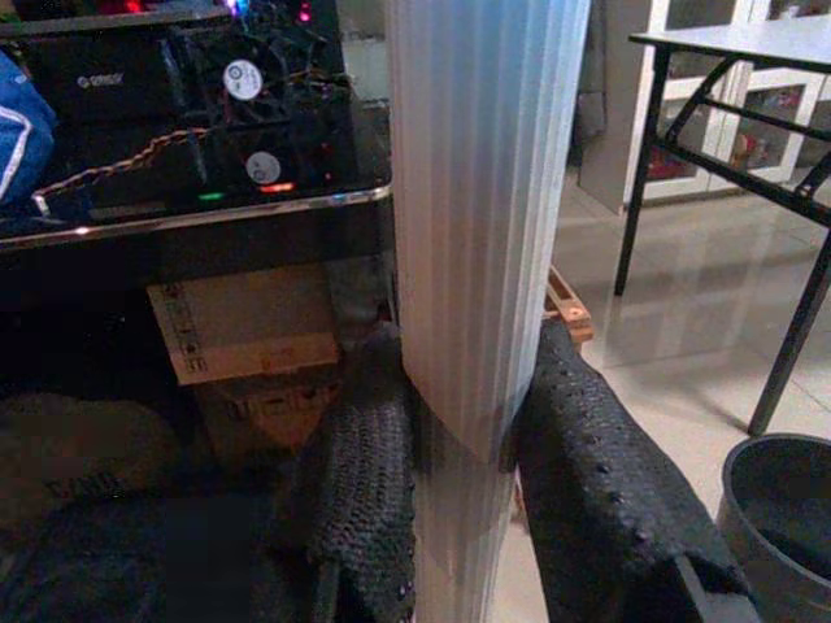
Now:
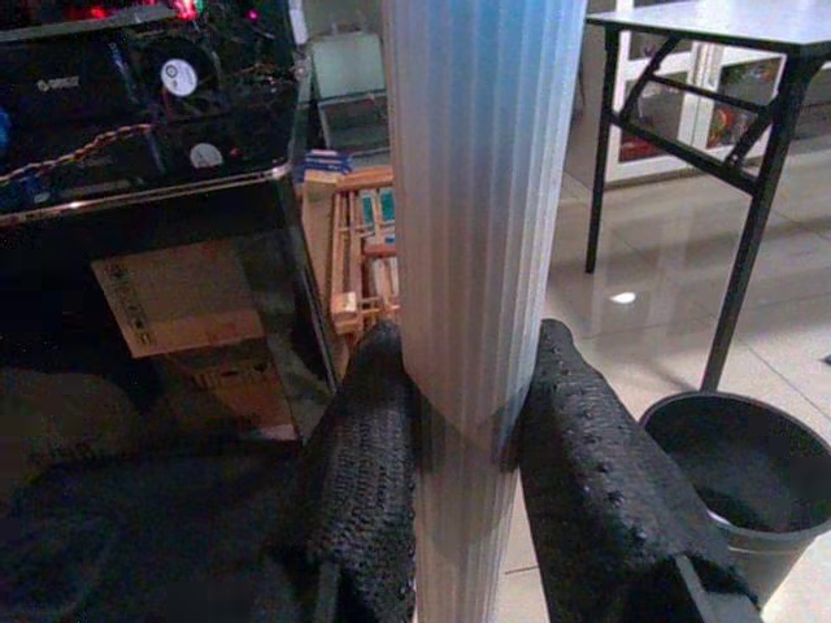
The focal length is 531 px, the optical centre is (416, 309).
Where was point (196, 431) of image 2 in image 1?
[234, 462]
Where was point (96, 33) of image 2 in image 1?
[144, 28]
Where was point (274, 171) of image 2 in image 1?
[377, 192]
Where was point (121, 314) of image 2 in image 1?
[171, 338]
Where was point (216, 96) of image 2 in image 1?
[280, 102]
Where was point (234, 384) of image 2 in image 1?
[279, 413]
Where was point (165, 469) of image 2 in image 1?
[205, 506]
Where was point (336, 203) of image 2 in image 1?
hidden
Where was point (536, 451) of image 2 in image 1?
on the gripper
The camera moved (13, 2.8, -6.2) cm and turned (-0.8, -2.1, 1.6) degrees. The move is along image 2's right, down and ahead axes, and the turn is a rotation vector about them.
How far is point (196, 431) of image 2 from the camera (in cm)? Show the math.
Same point in image 1: (234, 462)
Lens distortion: small
With the camera's turn undone = (234, 462) rotated by (0.8, 2.1, -1.6) degrees = (260, 457)
Disparity in x = 260 - 196 = 64 px
Pixels from centre = 260 - 416 = -156 px
Depth = (focal length × move right - pixels from centre × move ahead) / disparity = (531 × 13 - (-156) × (-6.2)) / 64 = (6903 - 967.2) / 64 = 5935.8 / 64 = 92.7 cm
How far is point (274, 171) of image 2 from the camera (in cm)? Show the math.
Same point in image 1: (377, 192)
Lens distortion: small
With the camera's turn undone = (377, 192) rotated by (0.8, 2.1, -1.6) degrees = (393, 185)
Disparity in x = 393 - 274 = 119 px
Pixels from centre = 393 - 416 = -23 px
Depth = (focal length × move right - pixels from centre × move ahead) / disparity = (531 × 13 - (-23) × (-6.2)) / 119 = (6903 - 142.6) / 119 = 6760.4 / 119 = 56.8 cm
